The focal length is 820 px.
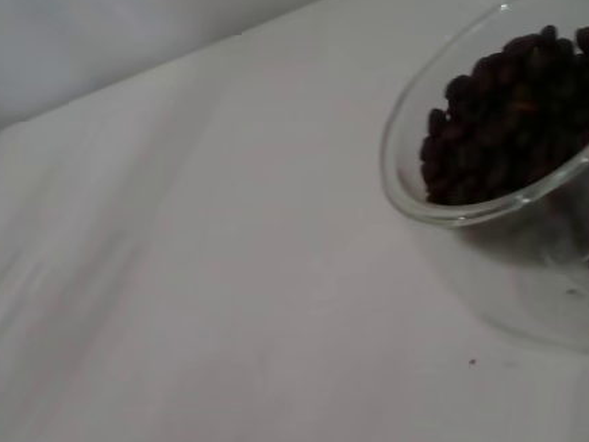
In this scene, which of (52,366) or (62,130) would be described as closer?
(52,366)

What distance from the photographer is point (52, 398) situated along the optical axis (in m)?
0.49

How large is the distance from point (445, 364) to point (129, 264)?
27.6 centimetres

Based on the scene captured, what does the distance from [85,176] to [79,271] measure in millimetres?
121

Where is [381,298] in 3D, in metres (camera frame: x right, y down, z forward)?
(0.036, 0.032, 0.342)

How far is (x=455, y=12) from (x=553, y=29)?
190 millimetres

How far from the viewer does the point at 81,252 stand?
1.915ft

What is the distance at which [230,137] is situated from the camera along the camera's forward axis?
530 millimetres

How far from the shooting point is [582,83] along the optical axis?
9.53 inches

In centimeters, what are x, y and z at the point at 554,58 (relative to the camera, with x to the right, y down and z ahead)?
(7.9, -4.9, 24.4)

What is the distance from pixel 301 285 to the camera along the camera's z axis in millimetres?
385

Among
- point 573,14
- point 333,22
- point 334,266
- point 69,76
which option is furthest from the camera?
point 69,76

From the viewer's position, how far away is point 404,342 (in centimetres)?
31.8

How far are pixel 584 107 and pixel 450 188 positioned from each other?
46 millimetres

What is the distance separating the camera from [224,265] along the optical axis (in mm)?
443

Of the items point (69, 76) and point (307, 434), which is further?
point (69, 76)

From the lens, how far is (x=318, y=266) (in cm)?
38.5

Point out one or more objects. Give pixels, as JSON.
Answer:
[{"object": "glass", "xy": [546, 172]}]
